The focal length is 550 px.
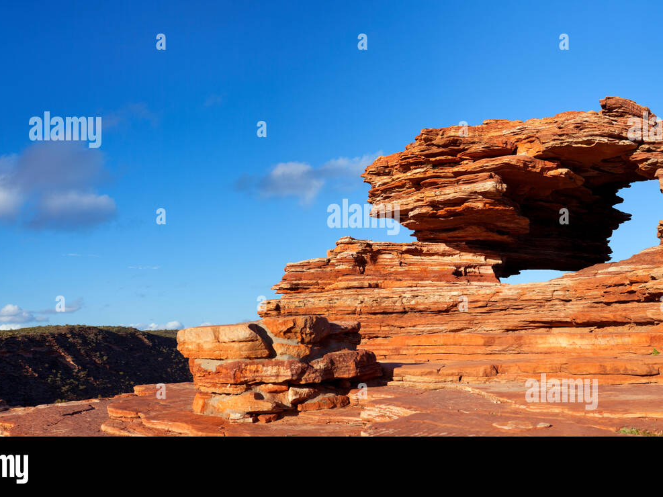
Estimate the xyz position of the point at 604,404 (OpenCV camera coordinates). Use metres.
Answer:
(5.12, 2.92, 10.05)

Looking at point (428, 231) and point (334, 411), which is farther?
point (428, 231)

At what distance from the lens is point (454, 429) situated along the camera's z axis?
338 inches

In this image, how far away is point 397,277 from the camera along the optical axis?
2533 cm

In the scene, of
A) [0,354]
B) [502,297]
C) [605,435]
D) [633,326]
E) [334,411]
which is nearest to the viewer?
[605,435]

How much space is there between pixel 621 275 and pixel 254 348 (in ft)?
48.0

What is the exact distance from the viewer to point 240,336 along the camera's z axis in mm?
12175

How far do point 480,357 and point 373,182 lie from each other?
1360 centimetres

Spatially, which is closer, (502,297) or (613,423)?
(613,423)

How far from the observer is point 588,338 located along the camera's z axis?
1749 centimetres

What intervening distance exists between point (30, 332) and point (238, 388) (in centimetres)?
6621

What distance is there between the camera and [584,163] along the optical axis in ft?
83.5

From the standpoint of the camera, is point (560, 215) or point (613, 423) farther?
point (560, 215)

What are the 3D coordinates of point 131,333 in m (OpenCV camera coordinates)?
(-26.87, 11.49, 76.33)

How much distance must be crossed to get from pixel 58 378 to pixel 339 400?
47.4 meters

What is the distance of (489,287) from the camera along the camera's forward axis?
22469mm

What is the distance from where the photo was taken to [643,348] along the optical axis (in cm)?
1639

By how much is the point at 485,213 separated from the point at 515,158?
2.77 meters

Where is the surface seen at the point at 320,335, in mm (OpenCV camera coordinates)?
(-262, 2085, 13265)

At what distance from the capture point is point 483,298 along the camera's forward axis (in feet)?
71.8

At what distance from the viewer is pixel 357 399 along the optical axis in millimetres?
12486

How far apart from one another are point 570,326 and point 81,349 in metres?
55.5

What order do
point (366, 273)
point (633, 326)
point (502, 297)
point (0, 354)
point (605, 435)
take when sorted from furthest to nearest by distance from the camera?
point (0, 354)
point (366, 273)
point (502, 297)
point (633, 326)
point (605, 435)
